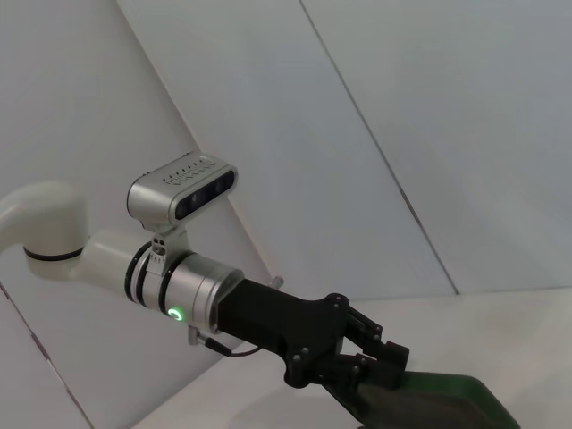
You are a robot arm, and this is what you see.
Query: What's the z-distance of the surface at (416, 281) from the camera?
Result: 32.0 in
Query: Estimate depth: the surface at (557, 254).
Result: 25.4 in
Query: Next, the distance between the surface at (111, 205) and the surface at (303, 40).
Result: 17.5 in
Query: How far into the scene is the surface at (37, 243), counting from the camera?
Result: 20.6 in
